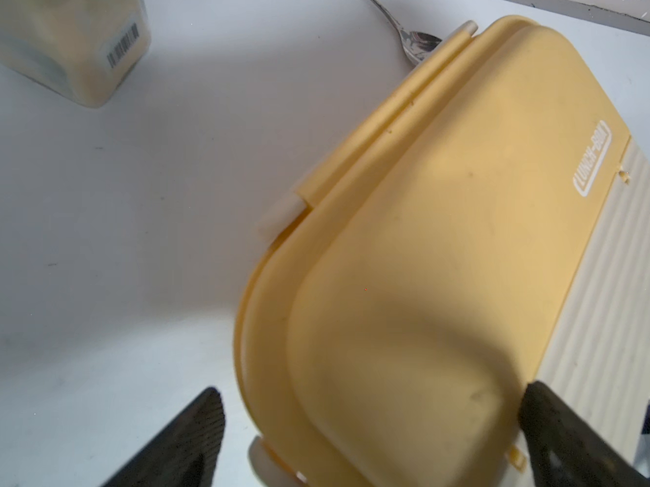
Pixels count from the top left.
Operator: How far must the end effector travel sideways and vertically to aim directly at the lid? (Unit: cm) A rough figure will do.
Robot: 1 cm to the right and 3 cm up.
